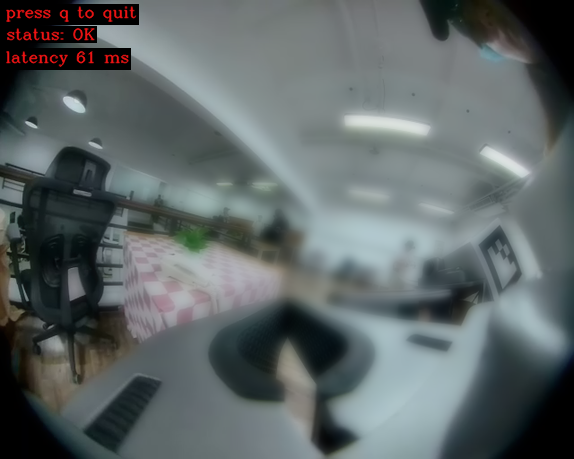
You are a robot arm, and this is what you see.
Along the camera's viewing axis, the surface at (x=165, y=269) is 0.42 metres out.
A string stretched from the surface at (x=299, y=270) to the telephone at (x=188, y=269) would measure 4.35 metres.
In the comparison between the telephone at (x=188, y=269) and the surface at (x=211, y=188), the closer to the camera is the telephone at (x=188, y=269).
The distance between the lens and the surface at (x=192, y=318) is 0.36 metres.
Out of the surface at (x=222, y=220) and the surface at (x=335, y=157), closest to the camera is the surface at (x=335, y=157).
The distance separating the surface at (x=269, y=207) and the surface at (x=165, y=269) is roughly 5.49 metres.
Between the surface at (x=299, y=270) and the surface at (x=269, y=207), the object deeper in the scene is the surface at (x=269, y=207).
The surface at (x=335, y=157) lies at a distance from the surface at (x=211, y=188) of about 5.47 metres.
